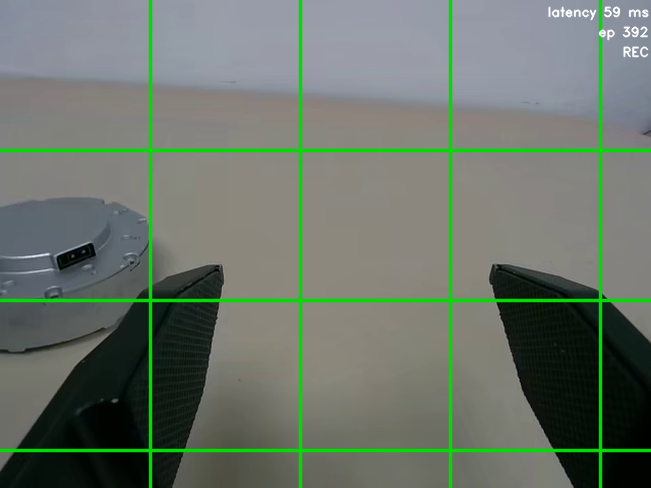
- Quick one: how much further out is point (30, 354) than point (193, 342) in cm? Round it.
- 10cm
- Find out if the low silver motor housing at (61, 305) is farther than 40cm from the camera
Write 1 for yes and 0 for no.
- 0
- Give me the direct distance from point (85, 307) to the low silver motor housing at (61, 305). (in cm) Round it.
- 1cm
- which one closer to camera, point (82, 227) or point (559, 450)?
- Point (559, 450)
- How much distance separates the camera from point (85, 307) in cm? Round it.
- 17cm
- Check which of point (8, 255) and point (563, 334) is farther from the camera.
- Point (8, 255)
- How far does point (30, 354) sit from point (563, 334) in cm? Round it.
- 20cm
